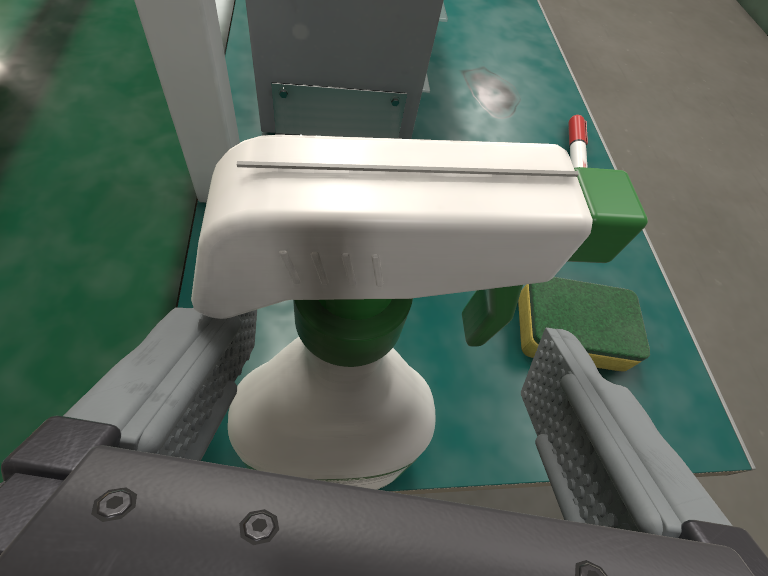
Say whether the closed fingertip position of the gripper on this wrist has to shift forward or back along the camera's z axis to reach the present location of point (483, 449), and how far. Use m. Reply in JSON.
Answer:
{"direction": "forward", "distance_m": 0.176}

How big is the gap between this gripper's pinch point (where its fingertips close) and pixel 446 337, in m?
0.227

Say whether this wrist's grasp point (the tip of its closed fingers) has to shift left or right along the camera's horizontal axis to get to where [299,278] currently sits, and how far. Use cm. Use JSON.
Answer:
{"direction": "left", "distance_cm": 2.2}

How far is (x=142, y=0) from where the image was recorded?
261mm

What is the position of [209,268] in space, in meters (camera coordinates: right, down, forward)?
(-0.035, -0.004, 0.091)

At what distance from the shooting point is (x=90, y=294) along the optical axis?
0.352 m

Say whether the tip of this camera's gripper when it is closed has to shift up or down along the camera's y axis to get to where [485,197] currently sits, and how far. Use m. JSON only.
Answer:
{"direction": "up", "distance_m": 0.034}

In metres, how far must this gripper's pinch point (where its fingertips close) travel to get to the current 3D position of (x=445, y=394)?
0.210

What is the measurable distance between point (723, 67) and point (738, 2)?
828mm

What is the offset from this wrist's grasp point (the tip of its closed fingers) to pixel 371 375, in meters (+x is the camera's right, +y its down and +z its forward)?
(-0.009, 0.013, 0.001)

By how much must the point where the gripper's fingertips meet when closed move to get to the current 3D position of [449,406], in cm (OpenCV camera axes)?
(4.6, 7.4, 19.0)

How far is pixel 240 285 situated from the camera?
0.317ft

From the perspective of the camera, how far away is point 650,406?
0.365 meters

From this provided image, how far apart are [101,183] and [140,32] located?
242 millimetres

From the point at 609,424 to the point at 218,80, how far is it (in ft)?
1.043

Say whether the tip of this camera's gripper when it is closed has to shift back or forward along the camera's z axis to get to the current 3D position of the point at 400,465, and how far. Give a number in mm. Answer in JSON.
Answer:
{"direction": "forward", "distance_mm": 72}

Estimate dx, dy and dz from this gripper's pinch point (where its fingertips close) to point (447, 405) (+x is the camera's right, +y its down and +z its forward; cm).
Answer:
(4.4, 7.3, 19.0)

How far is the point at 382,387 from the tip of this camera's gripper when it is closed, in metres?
0.024

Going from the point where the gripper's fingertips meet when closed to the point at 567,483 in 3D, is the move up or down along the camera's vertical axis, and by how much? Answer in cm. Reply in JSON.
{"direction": "down", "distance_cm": 3.4}

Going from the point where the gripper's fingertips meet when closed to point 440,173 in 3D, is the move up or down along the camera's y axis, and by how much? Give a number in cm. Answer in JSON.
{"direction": "up", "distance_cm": 3.9}
